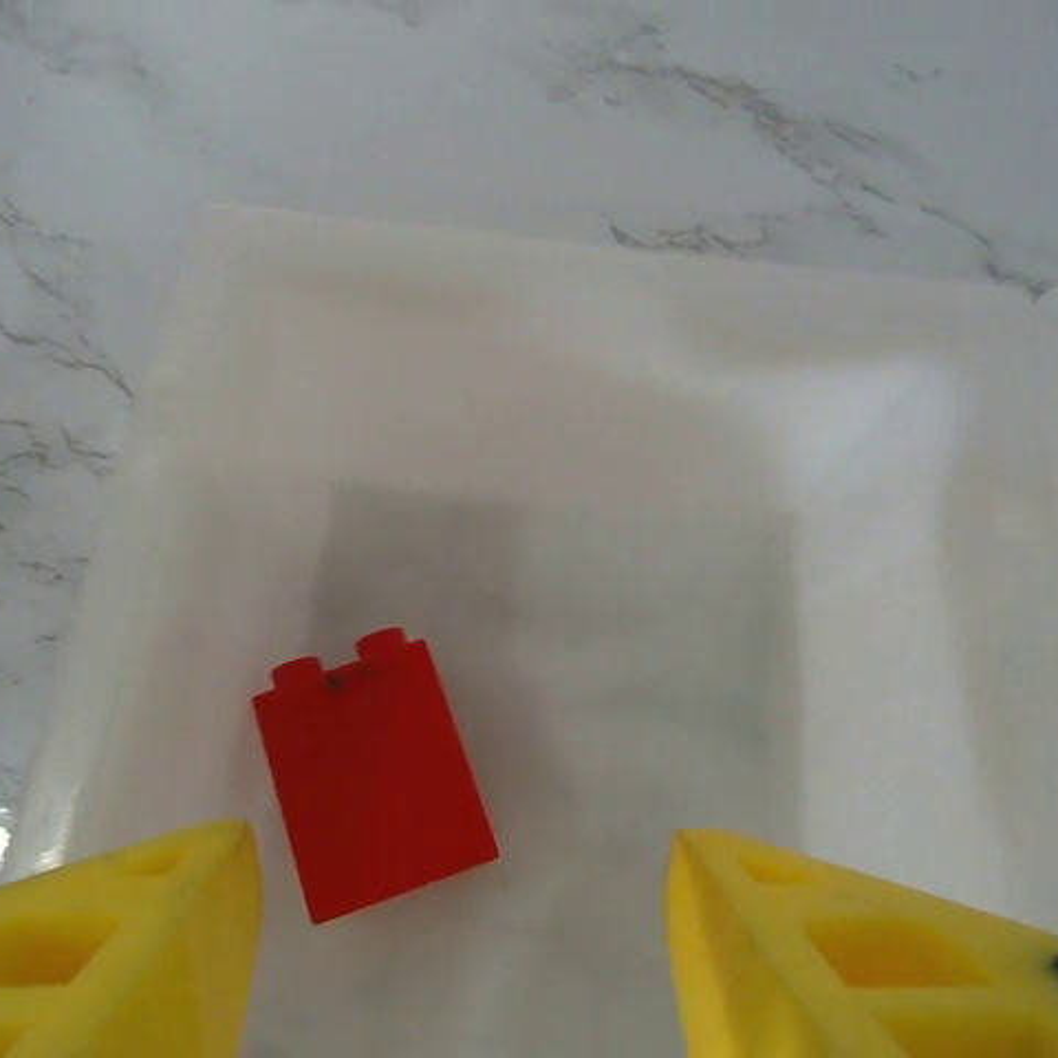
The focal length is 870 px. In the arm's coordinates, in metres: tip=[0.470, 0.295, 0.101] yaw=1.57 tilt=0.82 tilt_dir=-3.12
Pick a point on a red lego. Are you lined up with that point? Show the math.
Red lego: pixel (373, 776)
Going straight down, the gripper lands at: (472, 878)
Gap right in the picture ≈ -0.016 m
Gap up in the picture ≈ 0.016 m
Picture right, in the arm's axes = (cos(yaw), sin(yaw)) = (cos(1.57), sin(1.57)) = (0.001, 1.000)
Picture up, in the arm's axes = (-sin(yaw), cos(yaw)) = (-1.000, 0.001)
Move = gap right * picture right + gap up * picture up = -0.016 * (0.001, 1.000) + 0.016 * (-1.000, 0.001) = (-0.016, -0.016) m
Target = tip + move = (0.470, 0.295) + (-0.016, -0.016) = (0.454, 0.279) m
Length of the move = sqrt((-0.016)^2 + (-0.016)^2) = 0.023 m
Lined up (within 0.02 m)? 0.023 >= 0.02, so no
